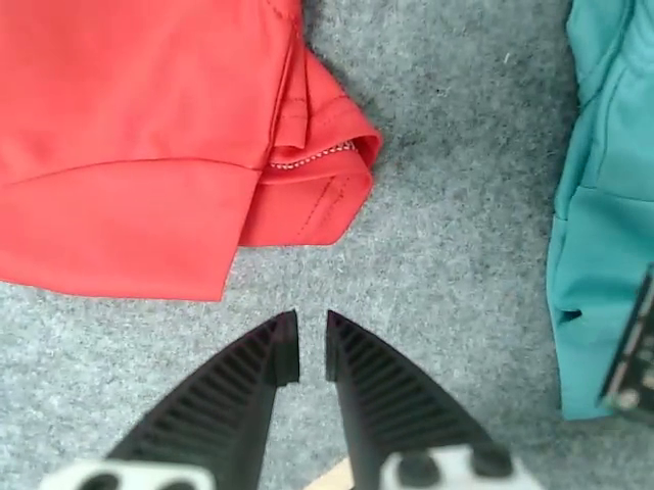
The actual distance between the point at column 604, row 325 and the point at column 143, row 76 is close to 0.221 meters.
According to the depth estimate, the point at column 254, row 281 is 0.211 meters from the camera.
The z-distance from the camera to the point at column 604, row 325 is 0.210 meters.
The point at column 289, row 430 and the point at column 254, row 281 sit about 0.080 meters from each other.
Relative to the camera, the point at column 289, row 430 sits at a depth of 0.231 meters.
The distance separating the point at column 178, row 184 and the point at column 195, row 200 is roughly 0.009 meters.
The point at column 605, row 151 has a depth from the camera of 0.179 meters.
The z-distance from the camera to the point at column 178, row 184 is 0.175 meters.
